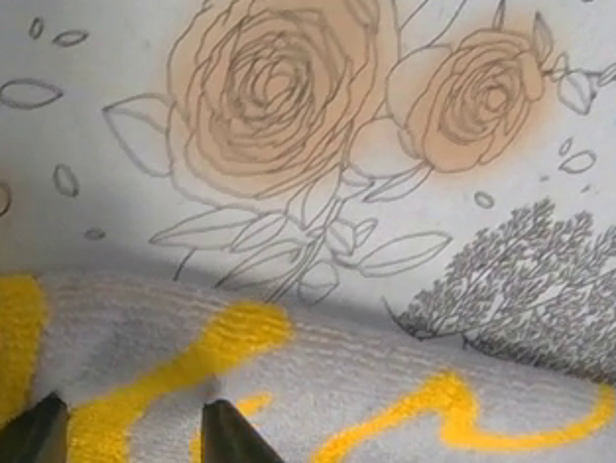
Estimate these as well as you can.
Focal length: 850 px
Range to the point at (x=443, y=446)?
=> 203 mm.
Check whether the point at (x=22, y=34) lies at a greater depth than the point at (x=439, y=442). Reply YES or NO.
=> NO.
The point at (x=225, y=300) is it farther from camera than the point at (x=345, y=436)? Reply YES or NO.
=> NO.
